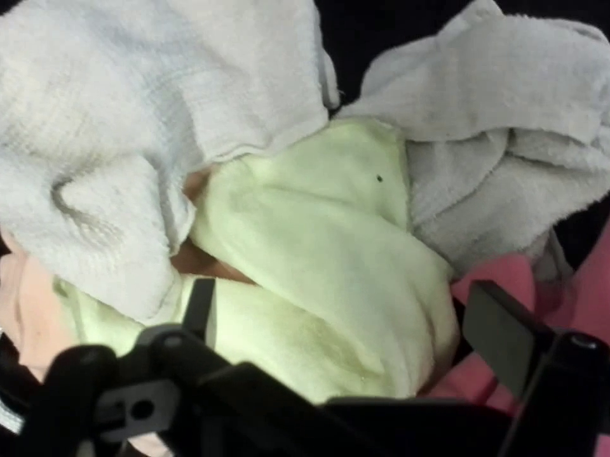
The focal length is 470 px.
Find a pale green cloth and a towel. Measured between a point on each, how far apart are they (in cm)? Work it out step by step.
Pale green cloth: pixel (342, 322), depth ≈ 26.8 cm
Towel: pixel (502, 92), depth ≈ 24.2 cm
Difference in the image plane ≈ 14.7 cm
Depth difference = 26.8 - 24.2 = 2.6 cm
Straight-line distance = sqrt(difference in the image plane^2 + depth difference^2) = sqrt(14.7^2 + 2.6^2) = 14.9 cm
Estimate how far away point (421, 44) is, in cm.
28.9
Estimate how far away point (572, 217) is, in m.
0.299
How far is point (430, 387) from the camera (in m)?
0.267
